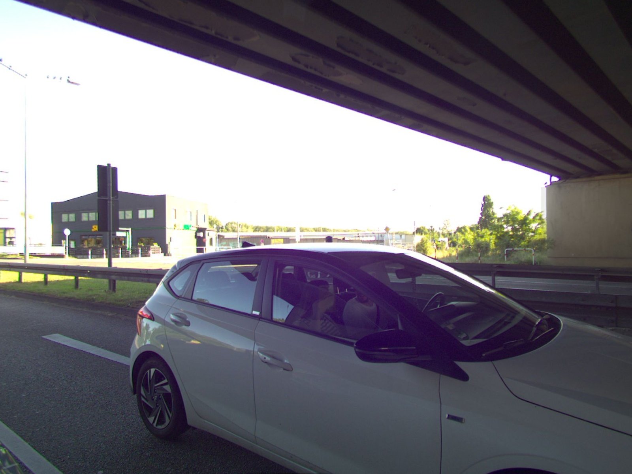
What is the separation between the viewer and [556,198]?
72.8 feet

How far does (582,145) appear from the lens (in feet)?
59.3

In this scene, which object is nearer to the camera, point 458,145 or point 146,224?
point 458,145

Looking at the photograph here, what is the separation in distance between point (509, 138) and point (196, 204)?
4562 centimetres

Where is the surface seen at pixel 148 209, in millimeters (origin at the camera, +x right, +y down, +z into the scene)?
(-20619, -3250, 47175)

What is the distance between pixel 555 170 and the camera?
68.1 ft

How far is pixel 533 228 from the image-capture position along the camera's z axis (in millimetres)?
49396

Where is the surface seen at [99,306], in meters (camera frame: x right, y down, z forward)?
(-4.75, 1.48, 8.36)

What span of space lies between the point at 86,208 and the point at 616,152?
53.1 metres

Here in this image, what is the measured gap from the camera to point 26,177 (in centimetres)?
1831

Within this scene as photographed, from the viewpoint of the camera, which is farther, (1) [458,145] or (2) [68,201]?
(2) [68,201]

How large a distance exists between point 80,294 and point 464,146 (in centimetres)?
1369

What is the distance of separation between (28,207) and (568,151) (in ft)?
79.8

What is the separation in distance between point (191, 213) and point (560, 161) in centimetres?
4381

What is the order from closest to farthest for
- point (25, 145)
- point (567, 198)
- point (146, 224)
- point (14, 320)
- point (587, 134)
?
1. point (14, 320)
2. point (587, 134)
3. point (25, 145)
4. point (567, 198)
5. point (146, 224)

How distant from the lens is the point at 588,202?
20.8 metres

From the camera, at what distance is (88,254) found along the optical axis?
45.7 meters

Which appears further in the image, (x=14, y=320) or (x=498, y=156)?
(x=498, y=156)

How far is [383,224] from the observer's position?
30.9 m

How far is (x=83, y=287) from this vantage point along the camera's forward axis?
39.0 feet

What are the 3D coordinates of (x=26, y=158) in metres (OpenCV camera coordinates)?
(-14.15, -3.70, 18.33)

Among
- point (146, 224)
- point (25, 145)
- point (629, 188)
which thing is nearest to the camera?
point (25, 145)

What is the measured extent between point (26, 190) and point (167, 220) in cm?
2858
